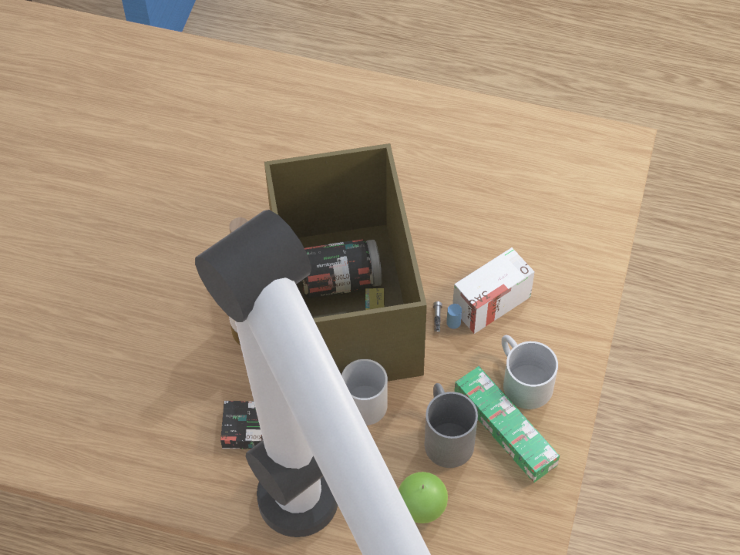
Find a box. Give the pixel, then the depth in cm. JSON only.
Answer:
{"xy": [493, 290], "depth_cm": 238.7}

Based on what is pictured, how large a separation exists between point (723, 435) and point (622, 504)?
0.290 meters

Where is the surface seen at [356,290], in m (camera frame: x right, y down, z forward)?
(-0.022, 0.022, 2.449)

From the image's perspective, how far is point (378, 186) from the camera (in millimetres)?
2447

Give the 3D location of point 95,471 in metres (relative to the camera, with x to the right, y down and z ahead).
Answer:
(-0.421, 0.298, 2.315)

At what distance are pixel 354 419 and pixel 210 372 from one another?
2.344ft

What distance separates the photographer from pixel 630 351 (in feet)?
11.408

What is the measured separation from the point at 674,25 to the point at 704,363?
1016mm

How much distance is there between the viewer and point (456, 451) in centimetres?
226.4

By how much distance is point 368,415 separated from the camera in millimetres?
2322

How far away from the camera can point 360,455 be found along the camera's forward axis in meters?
1.718

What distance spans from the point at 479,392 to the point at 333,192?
0.403m

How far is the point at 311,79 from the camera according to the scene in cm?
271.7

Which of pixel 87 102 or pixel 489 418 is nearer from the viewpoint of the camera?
pixel 489 418

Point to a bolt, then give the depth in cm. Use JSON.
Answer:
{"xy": [437, 316], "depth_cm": 244.0}

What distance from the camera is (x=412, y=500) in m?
2.216

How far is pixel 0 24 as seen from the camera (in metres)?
2.792

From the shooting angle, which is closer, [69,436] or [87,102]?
[69,436]

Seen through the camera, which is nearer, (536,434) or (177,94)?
(536,434)
